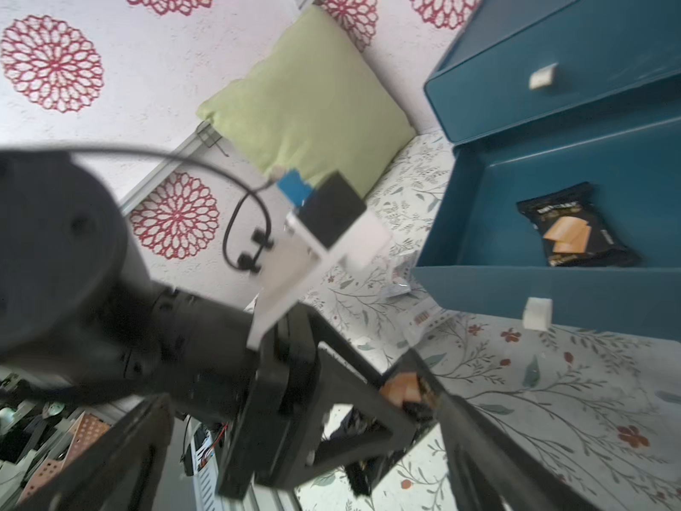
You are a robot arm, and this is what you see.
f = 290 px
**Which way, and how far, should the hand shift sideways to be centered on the drawer at column 617, row 45? I need it in millimetres. Roughly is fine.**
219 to the right

**whats the distance gripper tips -> the black cookie packet at column 580, row 242
I need it in millimetres. Roughly is fine. Digits only.**
264

**Along the approach vector, what's the offset from the TCP to the drawer at column 617, row 45? I need it in millimetres. Roughly is fine. Digits only.**
178

